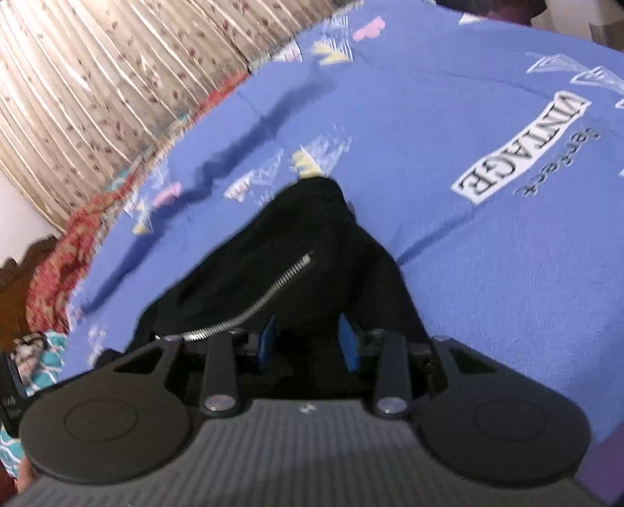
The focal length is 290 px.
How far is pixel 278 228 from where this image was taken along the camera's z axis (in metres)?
0.250

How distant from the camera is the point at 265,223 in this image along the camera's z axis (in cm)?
25.7

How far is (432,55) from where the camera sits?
371 mm

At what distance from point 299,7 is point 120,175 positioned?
1269mm

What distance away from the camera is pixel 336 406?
56mm

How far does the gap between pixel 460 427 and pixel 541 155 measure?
21.3cm

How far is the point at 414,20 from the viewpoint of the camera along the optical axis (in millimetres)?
454

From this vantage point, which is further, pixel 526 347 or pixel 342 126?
pixel 342 126

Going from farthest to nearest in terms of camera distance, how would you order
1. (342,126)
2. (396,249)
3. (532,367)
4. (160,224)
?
(160,224) → (342,126) → (396,249) → (532,367)

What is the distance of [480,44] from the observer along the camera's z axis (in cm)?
30.8

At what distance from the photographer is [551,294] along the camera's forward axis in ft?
0.385

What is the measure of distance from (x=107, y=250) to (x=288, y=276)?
833 millimetres

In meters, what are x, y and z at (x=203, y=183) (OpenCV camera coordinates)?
(-0.238, -0.152, 0.625)

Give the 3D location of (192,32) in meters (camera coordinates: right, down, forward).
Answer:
(-0.545, -1.025, 1.009)

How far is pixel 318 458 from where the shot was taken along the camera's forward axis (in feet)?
0.137

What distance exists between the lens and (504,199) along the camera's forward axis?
0.166 metres

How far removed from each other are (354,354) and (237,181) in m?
0.510

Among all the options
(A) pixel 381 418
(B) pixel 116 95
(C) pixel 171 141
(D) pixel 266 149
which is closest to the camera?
(A) pixel 381 418

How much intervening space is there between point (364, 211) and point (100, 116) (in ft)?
5.089

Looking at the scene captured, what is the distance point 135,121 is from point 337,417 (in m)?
1.593

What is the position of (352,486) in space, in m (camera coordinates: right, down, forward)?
(0.007, 0.038, 0.035)

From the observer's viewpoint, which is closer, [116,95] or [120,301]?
[120,301]

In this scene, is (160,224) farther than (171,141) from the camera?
No
